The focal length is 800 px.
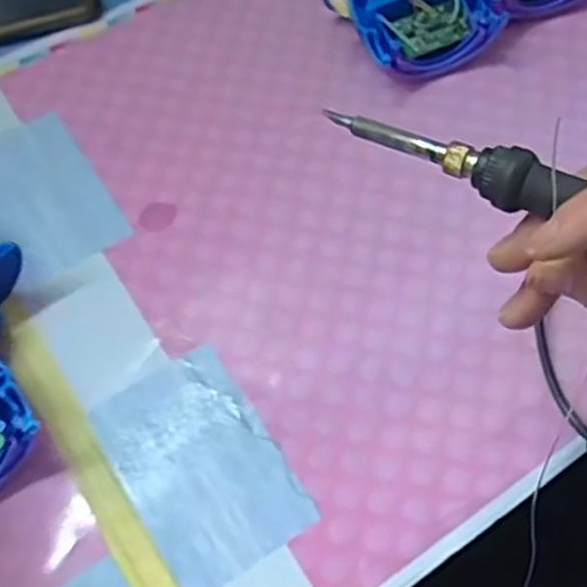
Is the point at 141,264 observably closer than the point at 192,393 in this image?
No

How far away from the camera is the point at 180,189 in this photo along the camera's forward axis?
1.532 ft

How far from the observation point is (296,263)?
433mm

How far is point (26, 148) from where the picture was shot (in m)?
0.495

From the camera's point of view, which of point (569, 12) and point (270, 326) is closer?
point (270, 326)

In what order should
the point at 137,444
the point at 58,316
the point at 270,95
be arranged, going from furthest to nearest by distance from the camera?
the point at 270,95 → the point at 58,316 → the point at 137,444

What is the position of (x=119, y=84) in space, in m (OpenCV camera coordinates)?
(-0.103, -0.127, 0.508)

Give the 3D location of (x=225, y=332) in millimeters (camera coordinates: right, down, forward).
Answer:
(-33, 20, 418)

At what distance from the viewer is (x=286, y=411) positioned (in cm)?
39.6

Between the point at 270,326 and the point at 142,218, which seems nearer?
the point at 270,326

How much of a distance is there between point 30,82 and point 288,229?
0.645ft

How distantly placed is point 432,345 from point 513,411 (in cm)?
5.4

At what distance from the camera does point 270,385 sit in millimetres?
403

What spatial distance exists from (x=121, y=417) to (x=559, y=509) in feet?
0.808

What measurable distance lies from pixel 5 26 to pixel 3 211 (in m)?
0.138

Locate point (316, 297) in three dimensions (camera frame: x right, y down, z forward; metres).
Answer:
(0.013, 0.002, 0.423)

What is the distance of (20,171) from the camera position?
0.487 m

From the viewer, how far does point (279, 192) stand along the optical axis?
45.4cm

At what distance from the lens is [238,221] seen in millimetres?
451

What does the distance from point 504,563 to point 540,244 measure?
250 mm

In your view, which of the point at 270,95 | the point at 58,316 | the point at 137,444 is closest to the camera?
the point at 137,444

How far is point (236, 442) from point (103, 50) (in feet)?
0.916

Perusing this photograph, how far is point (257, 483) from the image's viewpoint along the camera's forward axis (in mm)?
381
